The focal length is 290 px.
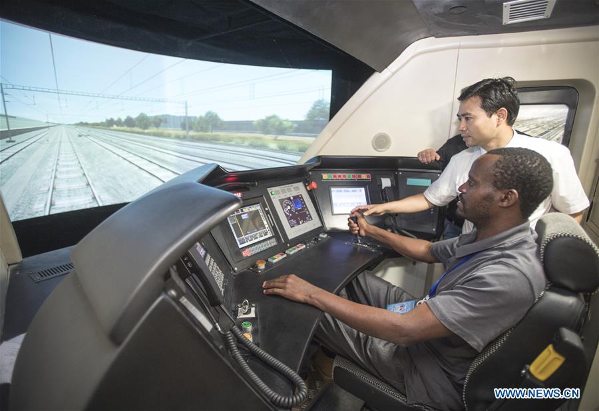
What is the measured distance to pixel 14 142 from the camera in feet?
5.15

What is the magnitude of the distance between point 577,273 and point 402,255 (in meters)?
1.02

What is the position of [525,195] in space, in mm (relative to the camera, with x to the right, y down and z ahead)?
(807, -36, 1028)

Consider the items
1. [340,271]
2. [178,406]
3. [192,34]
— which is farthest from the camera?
[192,34]

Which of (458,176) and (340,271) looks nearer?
(340,271)

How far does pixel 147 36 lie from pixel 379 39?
168cm

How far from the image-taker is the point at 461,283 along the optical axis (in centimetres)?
101

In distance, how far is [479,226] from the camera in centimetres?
117

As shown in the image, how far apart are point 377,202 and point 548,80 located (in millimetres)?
1514

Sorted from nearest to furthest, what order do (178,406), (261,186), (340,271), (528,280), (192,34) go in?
1. (178,406)
2. (528,280)
3. (340,271)
4. (261,186)
5. (192,34)

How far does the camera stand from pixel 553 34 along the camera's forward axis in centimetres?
203

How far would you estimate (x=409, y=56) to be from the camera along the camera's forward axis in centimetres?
235

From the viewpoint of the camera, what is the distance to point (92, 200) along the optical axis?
204cm

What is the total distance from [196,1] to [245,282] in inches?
78.4

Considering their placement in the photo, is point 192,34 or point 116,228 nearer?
point 116,228

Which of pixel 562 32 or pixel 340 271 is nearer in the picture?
pixel 340 271

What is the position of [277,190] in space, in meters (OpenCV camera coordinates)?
(-0.14, -0.10, 1.83)

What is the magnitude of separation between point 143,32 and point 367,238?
2.17 metres

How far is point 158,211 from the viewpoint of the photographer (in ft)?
1.84

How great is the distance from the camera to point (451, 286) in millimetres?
1083

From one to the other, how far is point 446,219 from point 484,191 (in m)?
1.27

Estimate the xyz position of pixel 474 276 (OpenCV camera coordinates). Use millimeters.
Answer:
(583, 238, 961)

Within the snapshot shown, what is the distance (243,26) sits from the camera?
8.02ft
